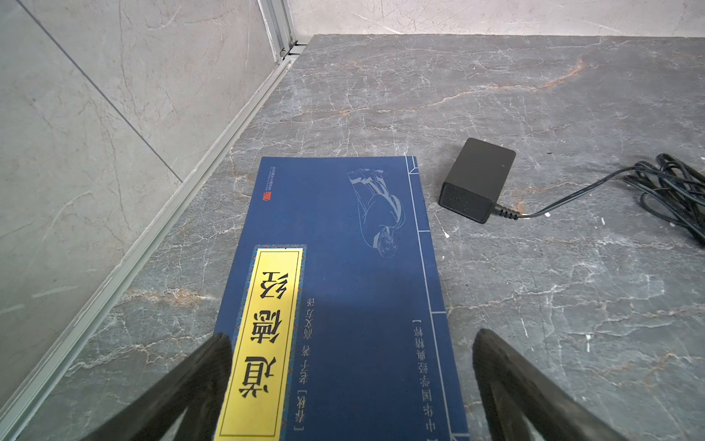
Question: Out of the book and the adapter, which is closer to the end effector?
Answer: Go with the book.

